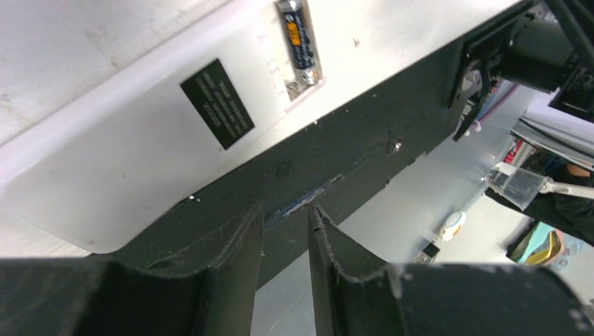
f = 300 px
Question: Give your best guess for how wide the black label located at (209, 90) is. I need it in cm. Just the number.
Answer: 1.6

